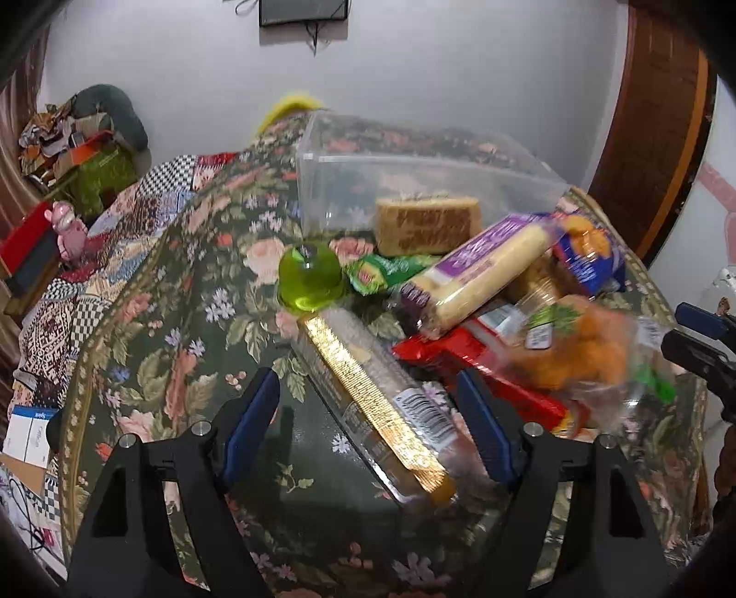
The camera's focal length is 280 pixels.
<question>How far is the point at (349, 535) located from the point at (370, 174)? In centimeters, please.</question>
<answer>roughly 22.5 cm</answer>
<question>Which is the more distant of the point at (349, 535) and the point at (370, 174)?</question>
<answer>The point at (370, 174) is farther.</answer>
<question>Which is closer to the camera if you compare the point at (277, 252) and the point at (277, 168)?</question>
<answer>Looks like the point at (277, 252).</answer>
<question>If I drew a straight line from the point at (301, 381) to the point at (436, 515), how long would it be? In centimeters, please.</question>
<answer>I'd say 10.2 cm.</answer>
